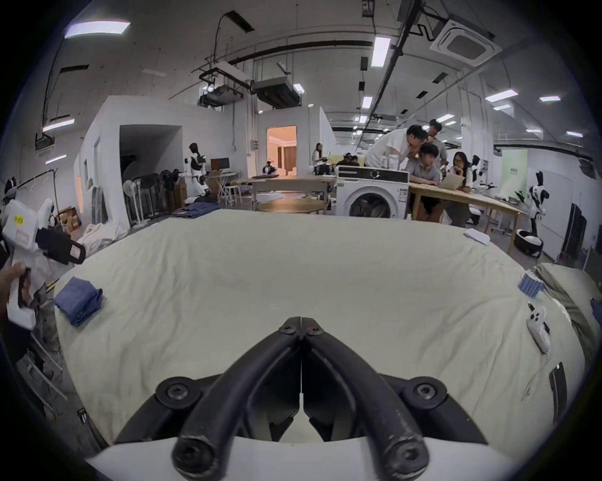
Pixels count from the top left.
Q: How much distance separates the camera from point column 177, row 133? [feet] A rough figure will do. Number only.
A: 12
Q: How much distance separates the camera from point column 240, row 120? [feet] A rough figure will do. Number only.
A: 16
Q: How much distance separates the camera from point column 379, row 94? [feet] A rough figure will do. Number only.
A: 14
Q: How much distance separates the camera from point column 198, row 189? [feet] A rough figure will do. Number only.
A: 11
Q: How much distance separates the camera from point column 404, row 99? [feet] A rough figure will do. Number only.
A: 19
Q: For this photo, is point column 213, row 333 or point column 237, row 256 closer to the camera?
A: point column 213, row 333
Q: Could you tell me how far apart point column 198, row 189 and point column 404, row 99 really are? [feet] A rough figure will do. Number only.
A: 30
Q: Distance of point column 177, row 133 relative to point column 237, row 256? [feet] A rough figure will do. Number only.
A: 18
